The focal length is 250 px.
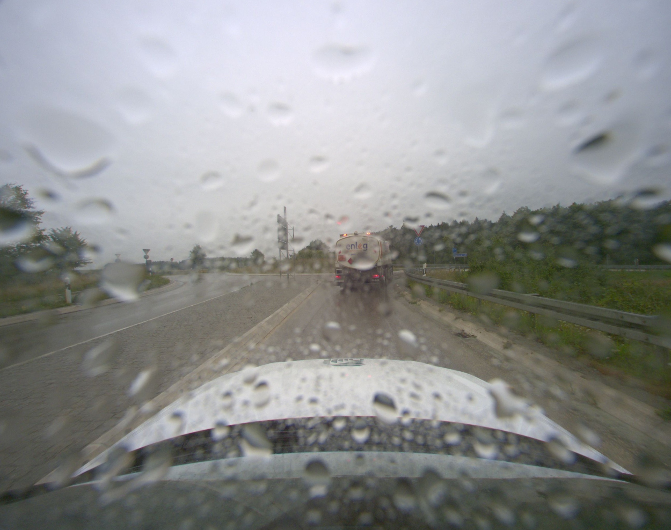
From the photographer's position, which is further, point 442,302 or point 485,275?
point 485,275

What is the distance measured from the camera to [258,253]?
62.0 metres

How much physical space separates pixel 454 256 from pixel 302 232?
34.1 m

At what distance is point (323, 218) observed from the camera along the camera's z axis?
1289 cm

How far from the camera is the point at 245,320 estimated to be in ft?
19.9

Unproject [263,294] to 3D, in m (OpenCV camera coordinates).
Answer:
(-3.29, 1.29, 10.73)

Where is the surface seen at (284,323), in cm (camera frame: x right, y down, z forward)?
(-140, 151, 637)

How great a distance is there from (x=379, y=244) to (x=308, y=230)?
3.70 meters

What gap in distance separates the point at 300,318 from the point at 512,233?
85.5 ft

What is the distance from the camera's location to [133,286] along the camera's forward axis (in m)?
13.3

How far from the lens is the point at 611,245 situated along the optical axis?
159 feet

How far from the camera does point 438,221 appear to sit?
54.6 ft

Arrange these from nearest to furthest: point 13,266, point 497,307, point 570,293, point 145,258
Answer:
point 497,307
point 570,293
point 13,266
point 145,258

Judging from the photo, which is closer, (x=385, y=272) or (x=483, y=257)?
(x=385, y=272)

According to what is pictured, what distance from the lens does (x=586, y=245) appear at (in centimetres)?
4834

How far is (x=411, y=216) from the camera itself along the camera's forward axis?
17057 millimetres

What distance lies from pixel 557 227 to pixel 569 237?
9.34 feet

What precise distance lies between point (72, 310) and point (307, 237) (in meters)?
9.62

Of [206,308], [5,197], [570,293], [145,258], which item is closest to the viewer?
[206,308]

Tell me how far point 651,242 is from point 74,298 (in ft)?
248

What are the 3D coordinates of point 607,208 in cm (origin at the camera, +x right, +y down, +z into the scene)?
(5107, -1039, 4790)

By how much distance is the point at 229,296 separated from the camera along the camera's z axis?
1045 centimetres

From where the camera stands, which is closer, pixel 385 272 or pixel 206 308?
pixel 206 308
